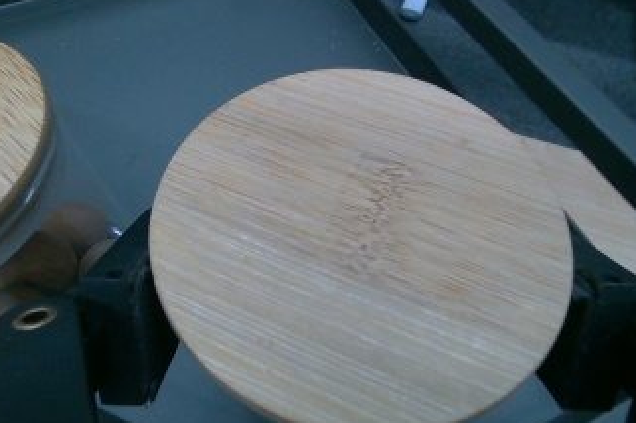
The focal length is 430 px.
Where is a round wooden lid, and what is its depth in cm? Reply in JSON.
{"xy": [362, 259], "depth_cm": 6.4}
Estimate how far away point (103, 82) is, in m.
0.213
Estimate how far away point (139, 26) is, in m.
0.234
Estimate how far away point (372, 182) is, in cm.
7.0
